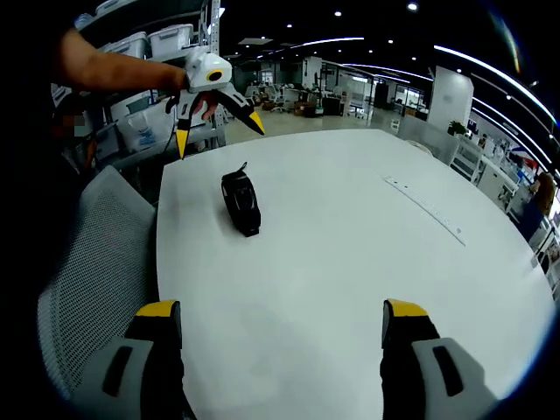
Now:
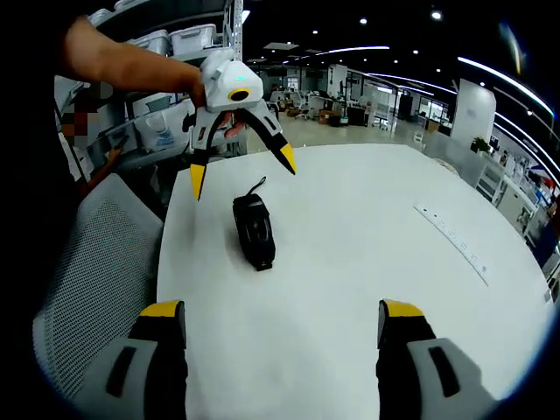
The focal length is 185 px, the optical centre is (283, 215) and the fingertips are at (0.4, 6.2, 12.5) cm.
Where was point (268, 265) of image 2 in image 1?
[256, 230]
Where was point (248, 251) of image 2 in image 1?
[236, 219]
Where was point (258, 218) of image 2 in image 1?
[244, 187]
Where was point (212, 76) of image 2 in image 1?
[193, 64]
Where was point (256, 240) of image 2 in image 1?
[244, 207]
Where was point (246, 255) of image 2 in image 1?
[234, 224]
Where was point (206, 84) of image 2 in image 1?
[189, 71]
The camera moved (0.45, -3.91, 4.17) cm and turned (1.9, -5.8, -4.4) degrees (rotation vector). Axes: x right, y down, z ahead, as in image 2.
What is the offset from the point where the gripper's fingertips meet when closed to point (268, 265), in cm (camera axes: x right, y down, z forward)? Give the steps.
Same point in image 1: (256, 230)
Lens distortion: small
Corrected for the turn = (256, 230) rotated by (-1.9, 5.8, 4.4) degrees = (274, 235)
Parallax in y = 235 - 265 = -30 px
Pixels from centre = 235 - 215 = 20 px
Depth = (focal length · move down - pixels from centre · move ahead) / parallax = (185 · (-3.91) - 20 · 4.17) / (-30) = (-723.35 - 83.4) / (-30) = -806.75 / (-30) = 26.9 cm
Right of the camera = (x - centre x) · depth / focal length = (268 - 283) · 26.9 / 185 = -2.2 cm
Down from the camera = (y - centre y) · depth / focal length = (265 - 215) · 26.9 / 185 = 7.3 cm
From the fingertips = (right, down, depth) - fingertips = (-2.2, 7.3, 26.9) - (0.4, 6.2, 12.5) = (-2.6, 1.1, 14.4) cm
Between the fingers? no
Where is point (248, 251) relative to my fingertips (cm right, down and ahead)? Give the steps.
Same point in image 1: (236, 219)
Lens distortion: small
Corrected for the turn = (236, 219) rotated by (-1.9, 5.8, 4.4) degrees = (255, 222)
Parallax in y = 222 - 251 = -29 px
Pixels from centre = 222 - 215 = 7 px
Depth = (focal length · move down - pixels from centre · move ahead) / parallax = (185 · (-3.91) - 7 · 4.17) / (-29) = (-723.35 - 29.19) / (-29) = -752.54 / (-29) = 25.9 cm
Right of the camera = (x - centre x) · depth / focal length = (248 - 283) · 25.9 / 185 = -4.9 cm
Down from the camera = (y - centre y) · depth / focal length = (251 - 215) · 25.9 / 185 = 5.0 cm
From the fingertips = (right, down, depth) - fingertips = (-4.9, 5.0, 25.9) - (0.4, 6.2, 12.5) = (-5.3, -1.2, 13.4) cm
Between the fingers? no
